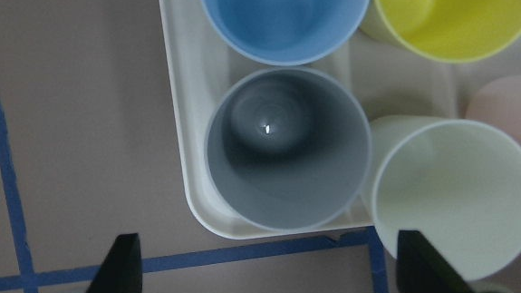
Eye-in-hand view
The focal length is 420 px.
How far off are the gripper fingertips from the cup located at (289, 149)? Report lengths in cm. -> 10.1 cm.
